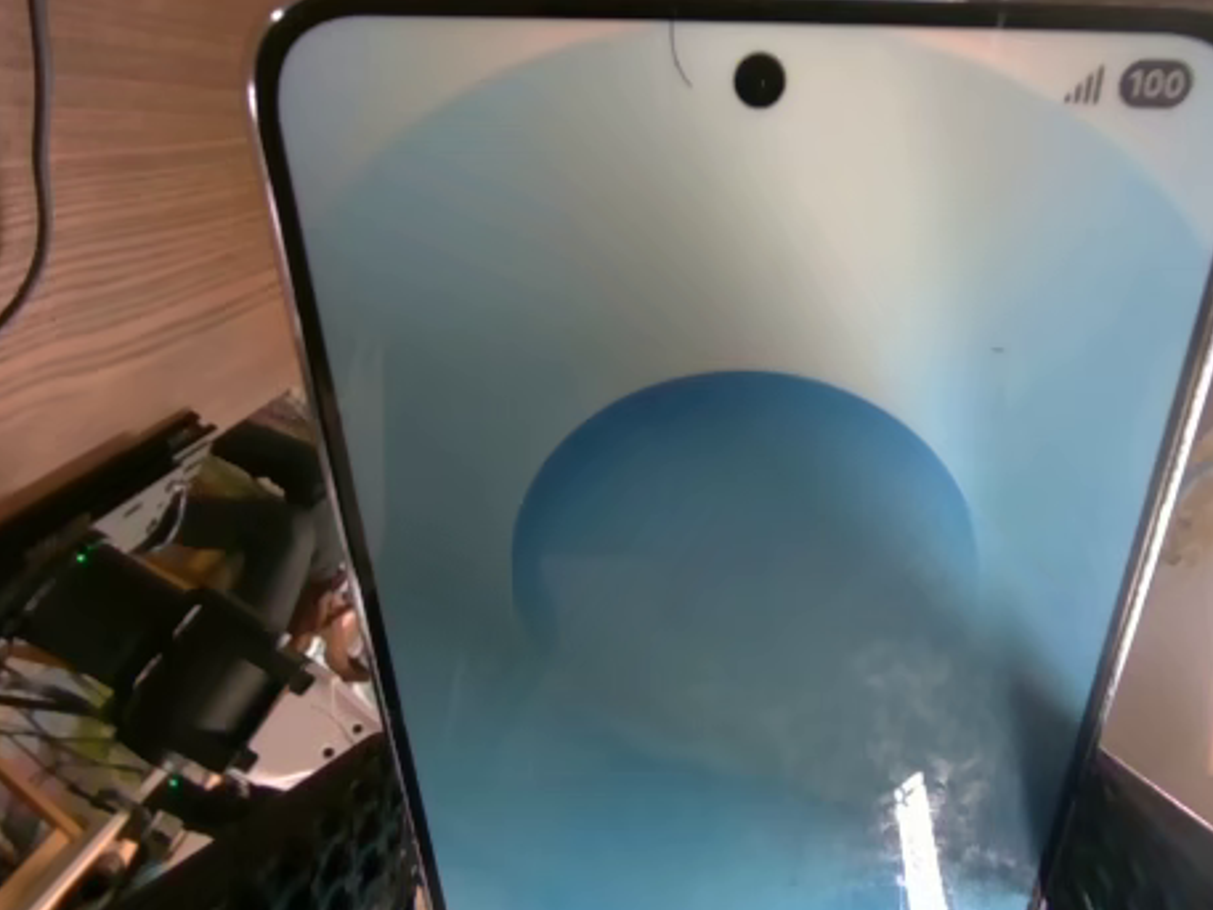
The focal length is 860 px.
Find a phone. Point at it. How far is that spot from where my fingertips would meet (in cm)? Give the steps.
Where the fingertips would meet: pixel (728, 780), depth: about 9.5 cm
Phone: pixel (763, 269), depth: about 6.7 cm
Ahead = object depth - fingertip depth = 6.7 - 9.5 = -2.8 cm
Right of the fingertips: about 0.3 cm
Down from the fingertips: about -5.0 cm
Straight-line distance = sqrt(ahead^2 + right^2 + down^2) = sqrt((-2.8)^2 + 0.3^2 + (-5.0)^2) = 5.7 cm
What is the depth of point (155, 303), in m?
0.426
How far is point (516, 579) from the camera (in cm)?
7.8
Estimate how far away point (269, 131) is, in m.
0.063
